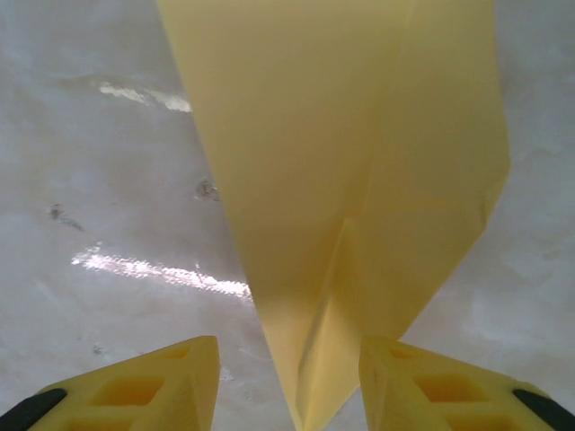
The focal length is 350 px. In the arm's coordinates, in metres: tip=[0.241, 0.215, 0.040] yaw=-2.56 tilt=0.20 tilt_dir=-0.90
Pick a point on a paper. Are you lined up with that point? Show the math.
Paper: at (350, 120)
Going straight down, the gripper lands at: (291, 292)
Error right in the picture ~ 0.019 m
Error up in the picture ~ 0.060 m
Picture right, in the arm's axes = (cos(yaw), sin(yaw)) = (cos(-2.56), sin(-2.56)) = (-0.836, -0.549)
Picture up, in the arm's axes = (-sin(yaw), cos(yaw)) = (0.549, -0.836)
Move = error right * picture right + error up * picture up = 0.019 * (-0.836, -0.549) + 0.060 * (0.549, -0.836) = (0.017, -0.061) m
Target = tip + move = (0.241, 0.215) + (0.017, -0.061) = (0.258, 0.154) m
Length of the move = sqrt(0.017**2 + (-0.061)**2) = 0.063 m
Lined up (within 0.02 m)? 0.063 >= 0.02, so no
